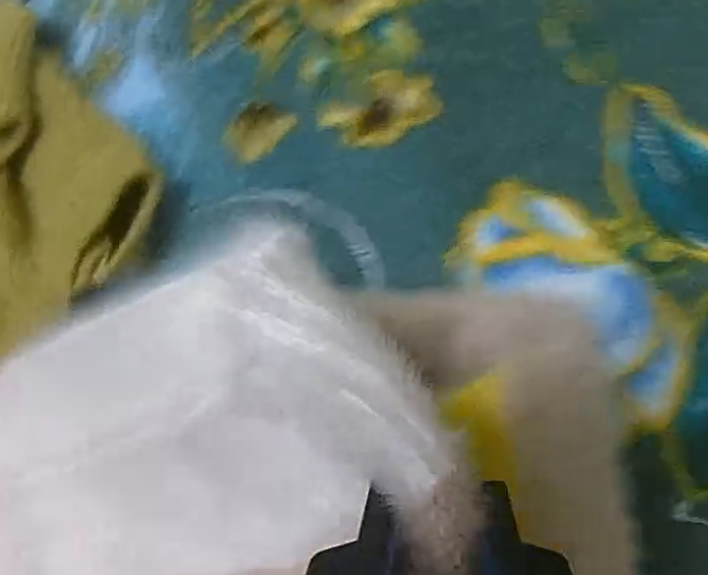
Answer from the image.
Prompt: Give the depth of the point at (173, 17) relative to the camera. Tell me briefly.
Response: About 253 mm.

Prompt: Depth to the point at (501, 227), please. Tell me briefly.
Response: 180 mm, roughly.

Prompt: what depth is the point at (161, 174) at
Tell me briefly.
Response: 252 mm, roughly.

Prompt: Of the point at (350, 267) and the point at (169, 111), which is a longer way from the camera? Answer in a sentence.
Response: That's the point at (169, 111).

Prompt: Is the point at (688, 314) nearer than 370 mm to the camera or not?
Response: yes

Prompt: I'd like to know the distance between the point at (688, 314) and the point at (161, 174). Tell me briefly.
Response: Around 211 mm.

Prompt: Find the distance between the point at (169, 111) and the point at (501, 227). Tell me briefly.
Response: approx 157 mm

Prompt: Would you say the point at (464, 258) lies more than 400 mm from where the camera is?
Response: no

